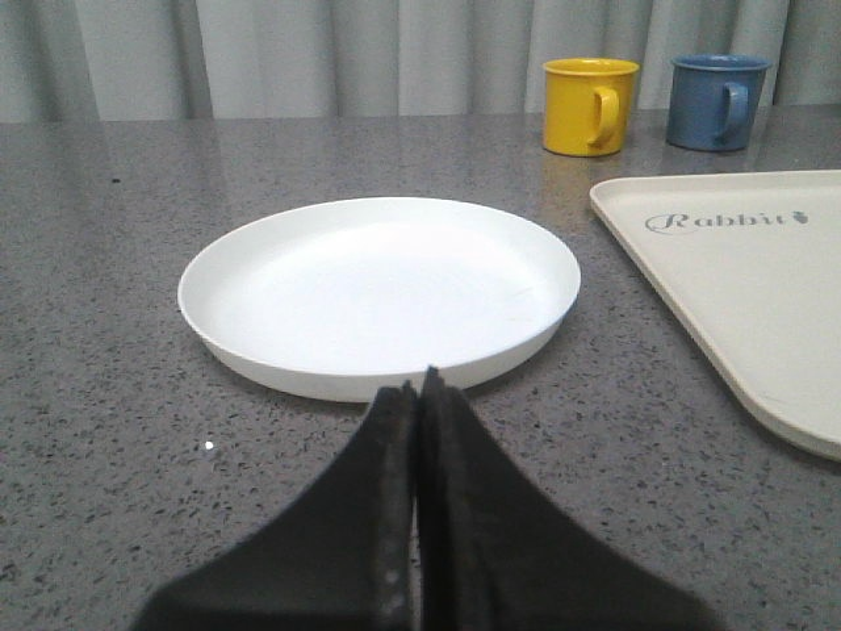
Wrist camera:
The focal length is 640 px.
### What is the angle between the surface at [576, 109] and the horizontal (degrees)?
86

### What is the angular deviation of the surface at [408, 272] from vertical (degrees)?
90

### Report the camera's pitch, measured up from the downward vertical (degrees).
61

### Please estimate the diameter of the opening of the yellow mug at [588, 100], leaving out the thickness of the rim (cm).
6.9

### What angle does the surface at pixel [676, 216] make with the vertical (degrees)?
89

